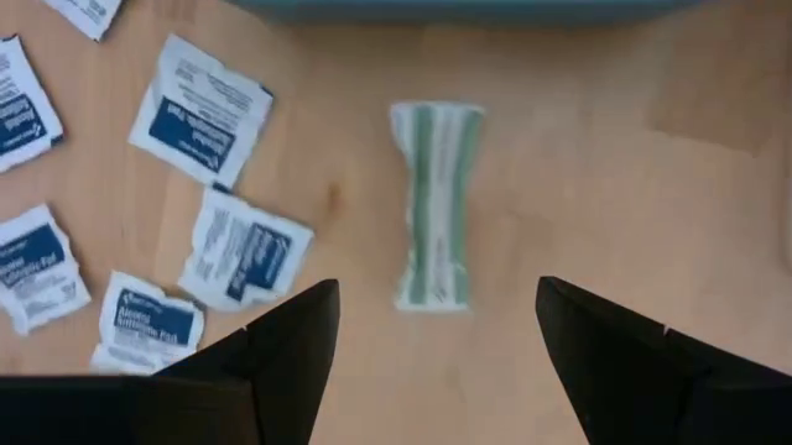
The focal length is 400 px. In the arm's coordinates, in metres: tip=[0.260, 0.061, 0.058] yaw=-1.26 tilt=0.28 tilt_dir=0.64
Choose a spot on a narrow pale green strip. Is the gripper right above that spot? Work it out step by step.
Narrow pale green strip: at (436, 203)
Going straight down, the gripper lands at: (436, 256)
Error right in the picture ≈ -0.001 m
Error up in the picture ≈ 0.021 m
Picture right, in the arm's axes = (cos(yaw), sin(yaw)) = (cos(-1.26), sin(-1.26)) = (0.306, -0.952)
Picture up, in the arm's axes = (-sin(yaw), cos(yaw)) = (0.952, 0.306)
Move = error right × picture right + error up × picture up = -0.001 × (0.306, -0.952) + 0.021 × (0.952, 0.306) = (0.020, 0.007) m
New position = tip + move = (0.260, 0.061) + (0.020, 0.007) = (0.280, 0.068) m
Length of the move = √(0.020² + 0.007²) = 0.021 m
Lined up (within 0.02 m)? 0.021 ≥ 0.02, so no
